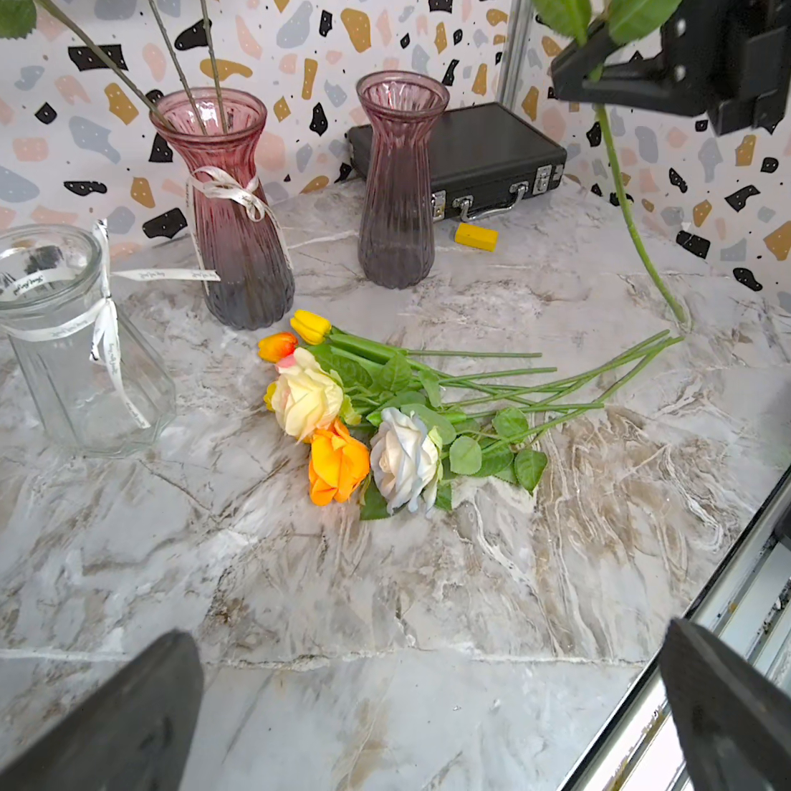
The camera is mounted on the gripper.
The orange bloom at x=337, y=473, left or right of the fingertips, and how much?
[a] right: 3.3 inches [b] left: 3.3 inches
b
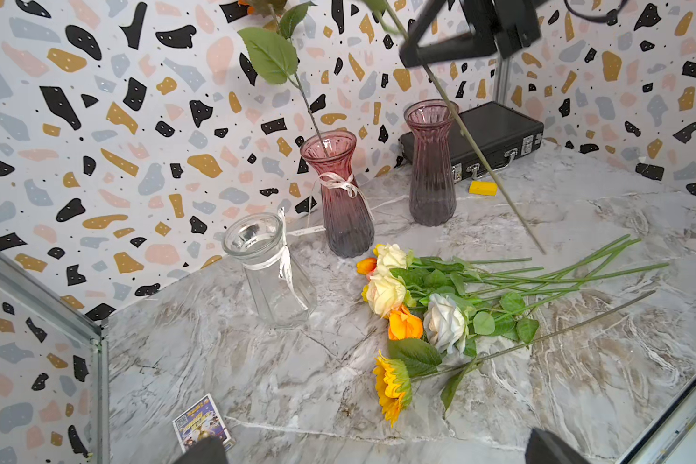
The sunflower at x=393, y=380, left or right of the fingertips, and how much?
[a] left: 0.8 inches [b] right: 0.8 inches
b
